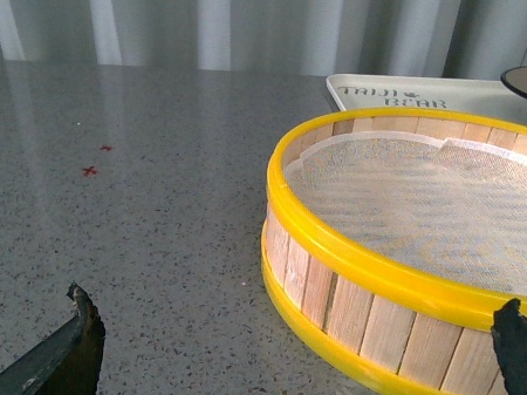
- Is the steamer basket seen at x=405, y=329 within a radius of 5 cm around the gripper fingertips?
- No.
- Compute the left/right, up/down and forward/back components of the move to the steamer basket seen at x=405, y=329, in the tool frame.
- 5.3 cm right, then 6.5 cm down, then 6.5 cm forward.
